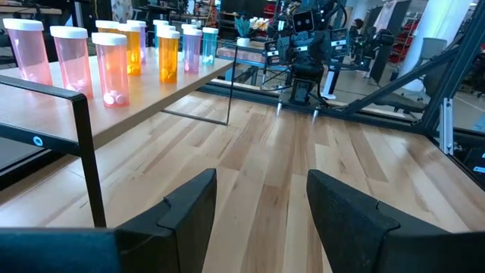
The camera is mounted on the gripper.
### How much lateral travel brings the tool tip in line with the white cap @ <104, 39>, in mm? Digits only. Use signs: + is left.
127

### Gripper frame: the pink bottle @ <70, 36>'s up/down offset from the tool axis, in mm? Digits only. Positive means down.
-66

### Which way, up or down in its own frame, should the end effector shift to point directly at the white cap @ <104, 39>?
up

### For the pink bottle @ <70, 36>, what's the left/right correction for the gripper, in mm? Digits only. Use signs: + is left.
154

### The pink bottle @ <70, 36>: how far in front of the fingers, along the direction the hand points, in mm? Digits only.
119

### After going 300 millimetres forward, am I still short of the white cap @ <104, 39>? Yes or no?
No

